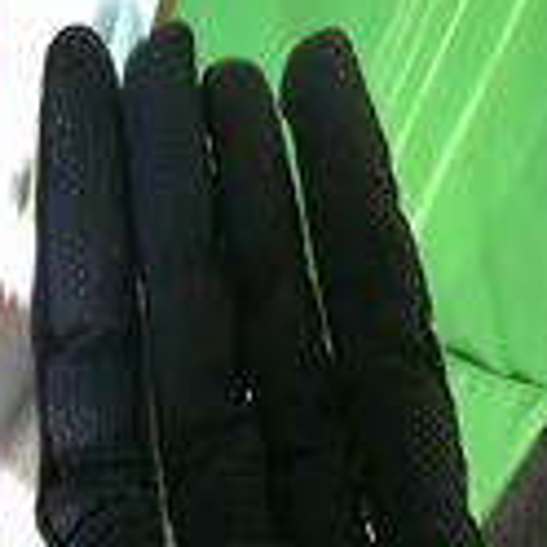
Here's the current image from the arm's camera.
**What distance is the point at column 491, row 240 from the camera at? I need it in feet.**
The camera is 4.3 ft from the point at column 491, row 240.

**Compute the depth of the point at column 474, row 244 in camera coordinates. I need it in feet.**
That's 4.3 ft.

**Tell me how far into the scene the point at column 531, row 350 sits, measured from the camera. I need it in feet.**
About 4.4 ft from the camera.

